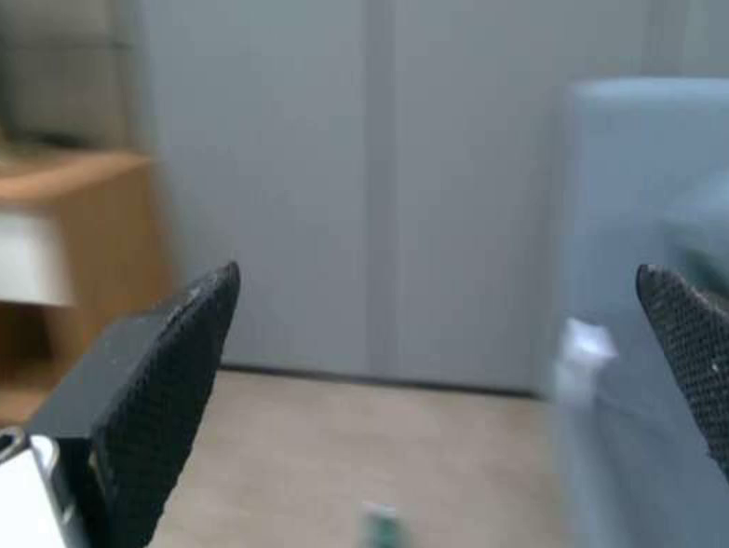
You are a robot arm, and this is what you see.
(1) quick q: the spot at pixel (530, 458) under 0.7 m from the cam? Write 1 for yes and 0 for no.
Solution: 0
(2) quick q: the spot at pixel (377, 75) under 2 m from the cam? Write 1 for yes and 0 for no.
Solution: 1
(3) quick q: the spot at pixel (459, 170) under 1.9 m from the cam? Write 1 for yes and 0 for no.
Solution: 1
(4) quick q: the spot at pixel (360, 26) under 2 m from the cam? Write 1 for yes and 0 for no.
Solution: 1
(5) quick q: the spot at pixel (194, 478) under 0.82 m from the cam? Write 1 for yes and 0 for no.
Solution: 0
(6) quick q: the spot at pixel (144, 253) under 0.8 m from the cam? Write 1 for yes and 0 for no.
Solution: 0
